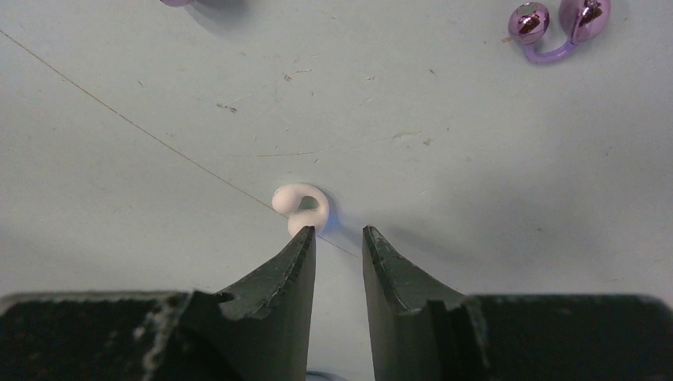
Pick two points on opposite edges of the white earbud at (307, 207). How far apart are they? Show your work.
Real span ≈ 2.3 cm
Opposite edges: (278, 212), (328, 205)
Span in pixels = √((328 - 278)² + (212 - 205)²) = 50 px
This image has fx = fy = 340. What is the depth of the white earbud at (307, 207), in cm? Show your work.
Distance from the camera = focal length · real span / span in pixels = 340 · 2.3 / 50 = 15.6 cm
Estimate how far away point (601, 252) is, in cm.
20.0
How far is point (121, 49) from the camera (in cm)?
11.7
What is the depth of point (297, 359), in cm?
8.8
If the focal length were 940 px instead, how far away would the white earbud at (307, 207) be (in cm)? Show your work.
Distance from the camera = focal length · real span / span in pixels = 940 · 2.3 / 50 = 43.2 cm
